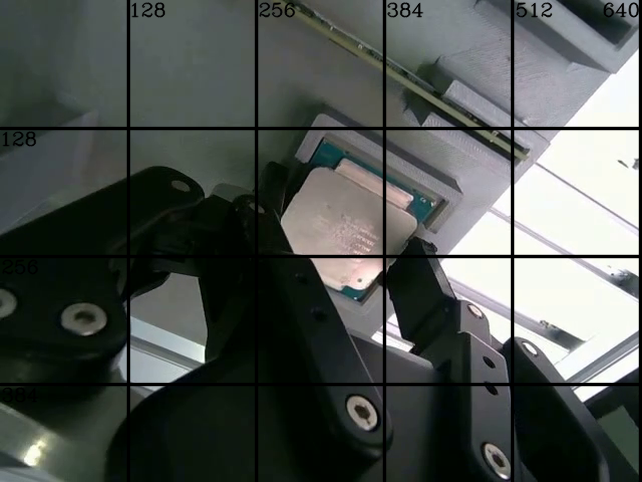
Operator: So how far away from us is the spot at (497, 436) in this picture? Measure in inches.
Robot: 2.8
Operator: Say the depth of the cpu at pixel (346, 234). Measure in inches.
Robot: 5.6
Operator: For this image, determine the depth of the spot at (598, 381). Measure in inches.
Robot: 8.2
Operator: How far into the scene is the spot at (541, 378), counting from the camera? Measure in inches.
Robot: 3.9
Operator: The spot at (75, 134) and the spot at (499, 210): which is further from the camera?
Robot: spot at (499, 210)
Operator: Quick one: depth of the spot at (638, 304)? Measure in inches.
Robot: 7.1
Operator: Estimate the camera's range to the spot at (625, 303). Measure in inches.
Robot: 7.1
